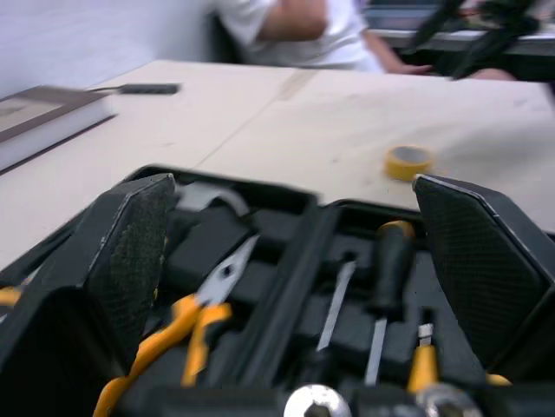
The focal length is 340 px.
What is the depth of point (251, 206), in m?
0.299
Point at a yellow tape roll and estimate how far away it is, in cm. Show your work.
Position in the image: (405, 161)
Opposite edges: (386, 159), (429, 166)
Size in pixels = √((429 - 386)² + (166 - 159)²) = 44 px
Real size ≈ 4.3 cm
Depth = focal length × real size / size in pixels = 340 × 4.3 / 44 = 33.2 cm
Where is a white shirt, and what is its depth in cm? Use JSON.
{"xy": [340, 49], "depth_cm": 89.2}
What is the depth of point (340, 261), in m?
0.230
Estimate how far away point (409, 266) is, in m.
0.221
